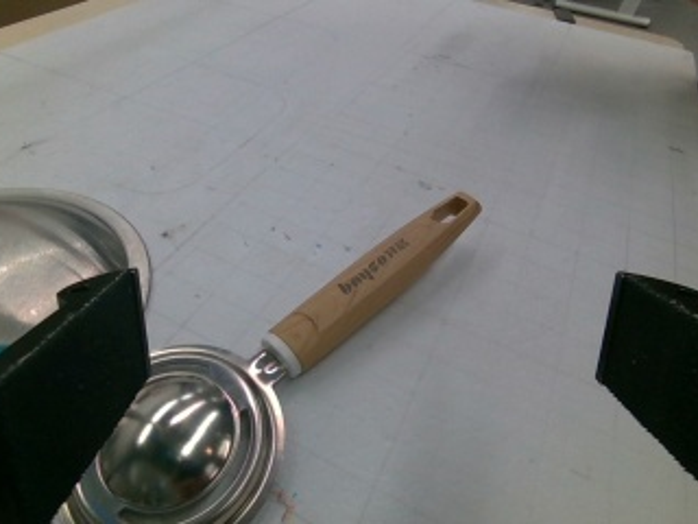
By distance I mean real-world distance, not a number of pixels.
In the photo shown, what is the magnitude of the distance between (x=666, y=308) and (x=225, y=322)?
160mm

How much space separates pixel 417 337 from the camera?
0.669 ft

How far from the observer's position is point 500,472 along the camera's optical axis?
167mm

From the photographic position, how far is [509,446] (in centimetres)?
17.4

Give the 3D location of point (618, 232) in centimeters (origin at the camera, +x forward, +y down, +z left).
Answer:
(27.1, -1.6, -15.0)

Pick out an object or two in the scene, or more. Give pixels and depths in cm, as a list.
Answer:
- metal strainer (179,435): 15.3 cm

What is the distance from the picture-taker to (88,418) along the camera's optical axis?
0.232ft

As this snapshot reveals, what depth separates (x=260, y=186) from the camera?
0.266 m

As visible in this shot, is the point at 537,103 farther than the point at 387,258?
Yes

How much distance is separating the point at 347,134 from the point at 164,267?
15.7cm

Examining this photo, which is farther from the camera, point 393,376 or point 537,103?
point 537,103

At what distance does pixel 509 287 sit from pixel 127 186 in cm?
20.7

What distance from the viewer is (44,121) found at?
290mm

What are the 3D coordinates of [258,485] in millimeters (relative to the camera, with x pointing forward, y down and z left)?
(152, 73, 30)

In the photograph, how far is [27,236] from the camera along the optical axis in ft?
0.701

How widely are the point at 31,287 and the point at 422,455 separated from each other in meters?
0.173

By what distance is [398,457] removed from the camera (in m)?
0.167

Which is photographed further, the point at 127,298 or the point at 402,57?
the point at 402,57
